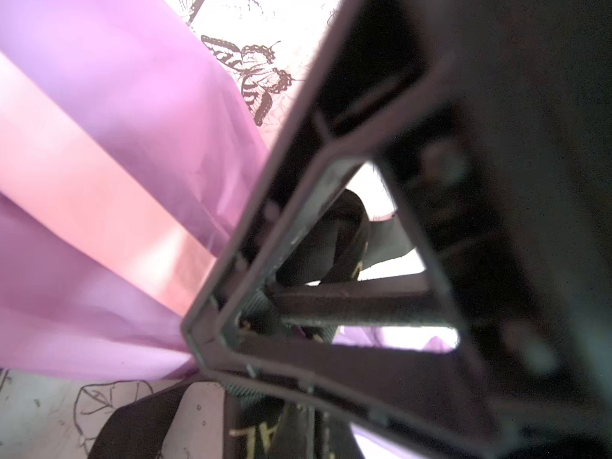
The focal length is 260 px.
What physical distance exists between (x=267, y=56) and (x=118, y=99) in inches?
6.21

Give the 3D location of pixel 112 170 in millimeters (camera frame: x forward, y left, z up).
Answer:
(77, 57, 16)

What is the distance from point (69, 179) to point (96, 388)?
9.3cm

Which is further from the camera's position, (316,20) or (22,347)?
(316,20)

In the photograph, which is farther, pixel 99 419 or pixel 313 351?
pixel 99 419

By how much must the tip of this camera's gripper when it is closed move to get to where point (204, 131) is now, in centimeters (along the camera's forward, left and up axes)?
(1.3, 4.4, 8.7)

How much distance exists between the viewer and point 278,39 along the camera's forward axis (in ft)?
0.736

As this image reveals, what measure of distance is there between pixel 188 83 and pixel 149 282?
81 millimetres

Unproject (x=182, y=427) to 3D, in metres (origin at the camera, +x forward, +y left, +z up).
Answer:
(0.118, 0.055, -0.082)

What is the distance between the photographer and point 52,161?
0.071 meters

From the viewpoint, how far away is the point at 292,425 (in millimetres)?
64

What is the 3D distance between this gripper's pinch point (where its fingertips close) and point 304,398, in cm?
4.7

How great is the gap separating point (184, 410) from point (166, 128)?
11.4 cm

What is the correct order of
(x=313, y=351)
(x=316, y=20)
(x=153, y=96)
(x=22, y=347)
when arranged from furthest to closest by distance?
1. (x=316, y=20)
2. (x=153, y=96)
3. (x=22, y=347)
4. (x=313, y=351)

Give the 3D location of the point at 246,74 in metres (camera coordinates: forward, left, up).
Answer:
(0.202, 0.047, 0.114)

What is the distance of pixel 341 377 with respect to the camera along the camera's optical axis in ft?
0.149

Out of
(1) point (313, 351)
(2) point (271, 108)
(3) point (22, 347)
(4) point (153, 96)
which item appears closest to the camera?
(1) point (313, 351)

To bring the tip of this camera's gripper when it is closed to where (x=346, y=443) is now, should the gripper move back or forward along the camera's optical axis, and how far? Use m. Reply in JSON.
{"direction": "back", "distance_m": 0.036}

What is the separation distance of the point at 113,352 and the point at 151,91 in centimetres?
8.8

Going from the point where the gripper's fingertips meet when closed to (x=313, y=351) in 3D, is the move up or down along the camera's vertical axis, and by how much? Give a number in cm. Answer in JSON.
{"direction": "up", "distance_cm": 2.7}

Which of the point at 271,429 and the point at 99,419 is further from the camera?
the point at 99,419

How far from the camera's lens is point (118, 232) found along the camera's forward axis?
78 mm

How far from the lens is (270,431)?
0.079 metres

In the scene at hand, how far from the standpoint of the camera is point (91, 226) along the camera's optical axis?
3.02 inches

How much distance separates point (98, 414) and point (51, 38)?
13.7 cm

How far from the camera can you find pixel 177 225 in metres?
0.085

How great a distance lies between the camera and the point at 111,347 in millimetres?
84
